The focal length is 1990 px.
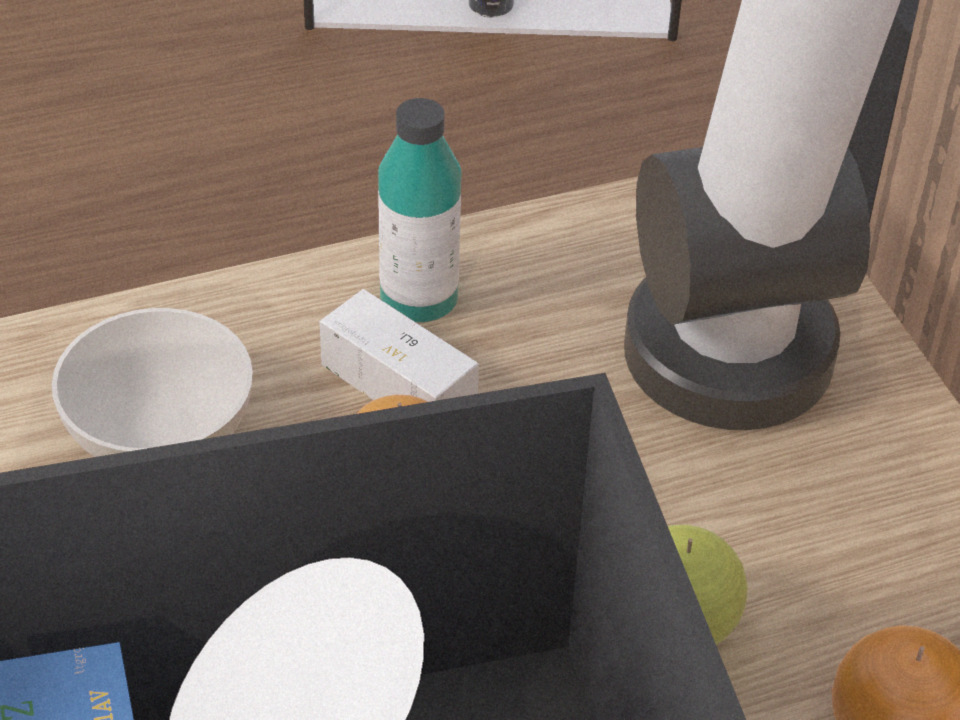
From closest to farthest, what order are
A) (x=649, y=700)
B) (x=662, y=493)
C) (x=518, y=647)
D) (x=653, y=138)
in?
(x=649, y=700) → (x=518, y=647) → (x=662, y=493) → (x=653, y=138)

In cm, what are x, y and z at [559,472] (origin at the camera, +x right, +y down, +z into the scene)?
(4.1, 5.8, 102.5)

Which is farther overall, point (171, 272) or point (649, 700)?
point (171, 272)

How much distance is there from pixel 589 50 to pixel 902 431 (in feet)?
5.043

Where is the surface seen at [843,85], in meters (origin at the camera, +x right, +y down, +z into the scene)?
(0.194, -0.147, 1.062)

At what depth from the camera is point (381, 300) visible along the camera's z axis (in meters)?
1.336

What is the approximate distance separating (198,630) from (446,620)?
0.138 meters

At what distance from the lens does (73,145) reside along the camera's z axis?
8.391ft

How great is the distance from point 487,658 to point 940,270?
0.550 meters

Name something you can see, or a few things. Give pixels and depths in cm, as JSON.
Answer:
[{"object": "box", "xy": [392, 353], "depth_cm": 124.6}, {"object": "bowl", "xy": [151, 381], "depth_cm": 126.7}]

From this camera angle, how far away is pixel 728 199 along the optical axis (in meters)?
1.156

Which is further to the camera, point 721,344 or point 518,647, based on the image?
point 721,344

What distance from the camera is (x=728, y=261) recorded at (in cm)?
117.4

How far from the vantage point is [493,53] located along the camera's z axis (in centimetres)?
271.6

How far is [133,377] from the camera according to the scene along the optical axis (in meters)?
1.265

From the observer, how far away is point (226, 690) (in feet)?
3.112

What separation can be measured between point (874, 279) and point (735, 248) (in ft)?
1.490

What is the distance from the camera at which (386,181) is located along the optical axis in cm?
125.3
